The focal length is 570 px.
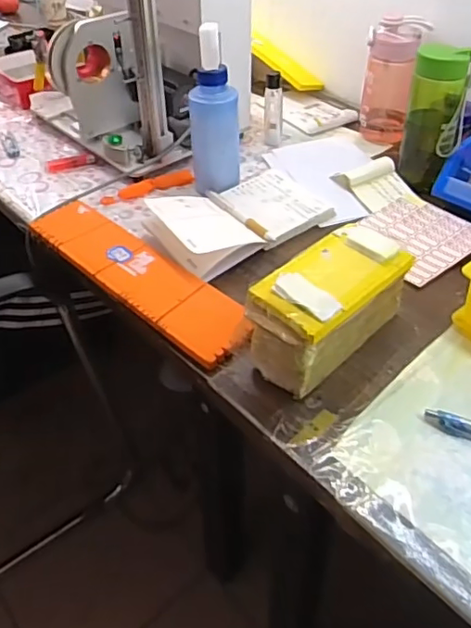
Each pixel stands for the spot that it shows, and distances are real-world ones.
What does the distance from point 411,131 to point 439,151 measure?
5.4 centimetres

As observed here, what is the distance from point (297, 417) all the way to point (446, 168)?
41.1cm

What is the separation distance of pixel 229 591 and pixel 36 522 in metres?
0.40

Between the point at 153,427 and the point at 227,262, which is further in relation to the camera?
the point at 153,427

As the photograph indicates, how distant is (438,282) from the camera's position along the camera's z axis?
25.25 inches

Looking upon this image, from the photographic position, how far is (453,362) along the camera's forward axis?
1.854 feet

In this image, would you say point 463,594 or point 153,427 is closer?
point 463,594

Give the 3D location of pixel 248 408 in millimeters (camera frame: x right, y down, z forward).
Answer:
(11, 81, 528)

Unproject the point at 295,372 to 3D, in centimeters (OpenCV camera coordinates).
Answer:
(5.2, 4.9, 51.4)

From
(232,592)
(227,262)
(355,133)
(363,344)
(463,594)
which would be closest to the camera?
(463,594)

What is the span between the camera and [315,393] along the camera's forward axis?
1.773 feet

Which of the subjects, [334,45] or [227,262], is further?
[334,45]

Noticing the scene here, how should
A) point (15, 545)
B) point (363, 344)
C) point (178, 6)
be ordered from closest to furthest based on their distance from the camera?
point (363, 344), point (178, 6), point (15, 545)

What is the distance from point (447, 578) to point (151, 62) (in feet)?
2.12

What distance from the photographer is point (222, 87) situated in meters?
0.70

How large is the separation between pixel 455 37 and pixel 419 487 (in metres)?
0.65

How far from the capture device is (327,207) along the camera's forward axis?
743 mm

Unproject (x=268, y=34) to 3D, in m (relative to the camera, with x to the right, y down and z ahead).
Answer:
(0.066, -0.553, 1.054)

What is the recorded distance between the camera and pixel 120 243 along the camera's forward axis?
0.69 metres

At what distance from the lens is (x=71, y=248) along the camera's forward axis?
2.278 feet

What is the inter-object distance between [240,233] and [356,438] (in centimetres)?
29.1

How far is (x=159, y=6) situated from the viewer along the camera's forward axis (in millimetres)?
768

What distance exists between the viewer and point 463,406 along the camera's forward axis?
1.719ft
